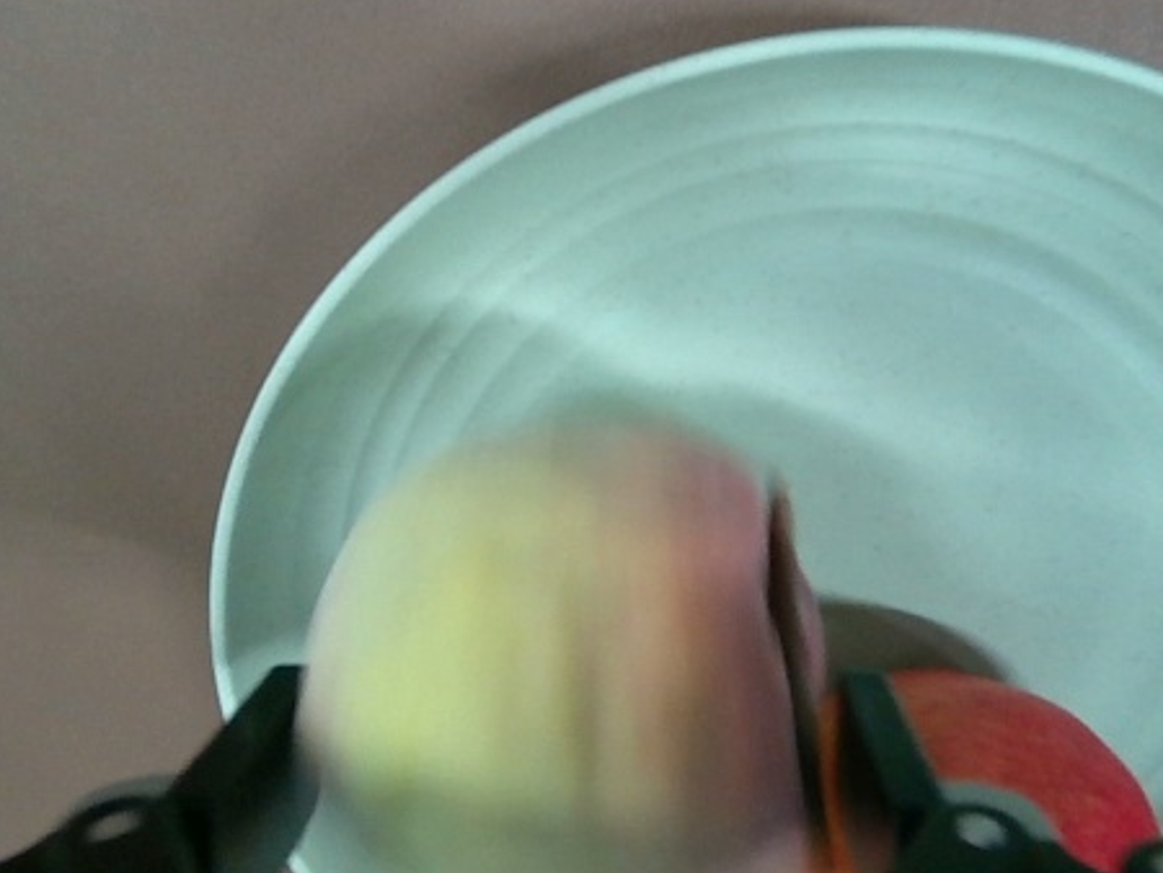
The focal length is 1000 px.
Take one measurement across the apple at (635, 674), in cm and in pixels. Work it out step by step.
Physical size ≈ 6.4 cm
Edges: (309, 640), (820, 694)
Size in the image = √((820 - 309)² + (694 - 640)²) = 514 px
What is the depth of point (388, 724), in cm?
11.0
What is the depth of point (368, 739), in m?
0.110
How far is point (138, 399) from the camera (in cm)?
19.3
